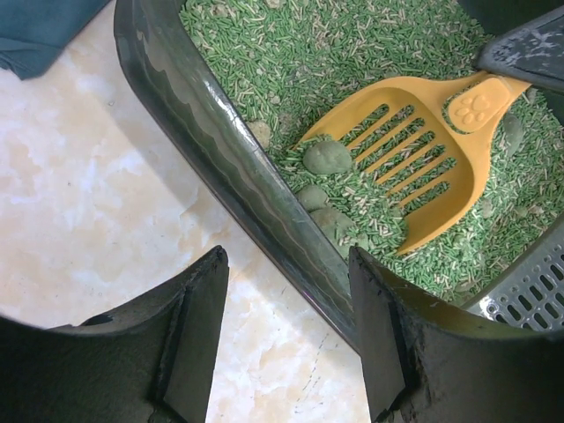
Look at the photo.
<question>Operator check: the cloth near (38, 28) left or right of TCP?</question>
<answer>Left</answer>
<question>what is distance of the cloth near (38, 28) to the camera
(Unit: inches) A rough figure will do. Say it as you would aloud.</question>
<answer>Nine inches</answer>
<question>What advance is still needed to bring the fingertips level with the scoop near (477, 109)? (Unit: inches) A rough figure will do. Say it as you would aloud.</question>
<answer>Three inches</answer>
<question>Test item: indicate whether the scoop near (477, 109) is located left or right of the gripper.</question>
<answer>Right</answer>
